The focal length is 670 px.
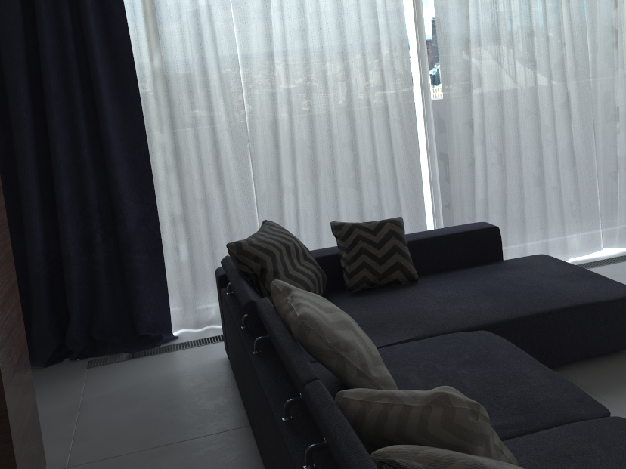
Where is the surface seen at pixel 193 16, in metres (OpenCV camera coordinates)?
(-0.71, -1.28, 3.82)

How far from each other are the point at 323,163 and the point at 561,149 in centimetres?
170

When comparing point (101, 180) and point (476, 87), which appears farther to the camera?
point (476, 87)

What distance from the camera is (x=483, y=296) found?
3.25 metres

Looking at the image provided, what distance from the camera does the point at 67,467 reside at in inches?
112

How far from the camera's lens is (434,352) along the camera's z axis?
2716mm

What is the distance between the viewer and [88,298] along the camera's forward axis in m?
3.98

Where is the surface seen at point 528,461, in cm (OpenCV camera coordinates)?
(60, 63, 195)

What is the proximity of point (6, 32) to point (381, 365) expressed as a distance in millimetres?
2707

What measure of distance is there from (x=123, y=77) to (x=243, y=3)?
839 millimetres

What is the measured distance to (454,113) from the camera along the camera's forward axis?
434 cm

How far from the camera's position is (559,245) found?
468 centimetres

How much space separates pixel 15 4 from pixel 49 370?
204 cm

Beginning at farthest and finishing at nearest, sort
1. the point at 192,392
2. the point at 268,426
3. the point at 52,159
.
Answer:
the point at 52,159 > the point at 192,392 > the point at 268,426

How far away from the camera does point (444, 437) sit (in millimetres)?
1659

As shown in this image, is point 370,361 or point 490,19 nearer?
point 370,361

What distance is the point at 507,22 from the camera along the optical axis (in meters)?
4.28

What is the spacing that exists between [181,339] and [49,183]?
47.2 inches

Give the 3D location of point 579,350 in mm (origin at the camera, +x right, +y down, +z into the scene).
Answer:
(1217, 526, 3127)

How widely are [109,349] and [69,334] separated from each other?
24 cm

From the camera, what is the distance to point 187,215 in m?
4.03

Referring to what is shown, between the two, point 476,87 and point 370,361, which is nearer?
point 370,361

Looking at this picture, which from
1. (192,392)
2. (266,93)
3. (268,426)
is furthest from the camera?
(266,93)
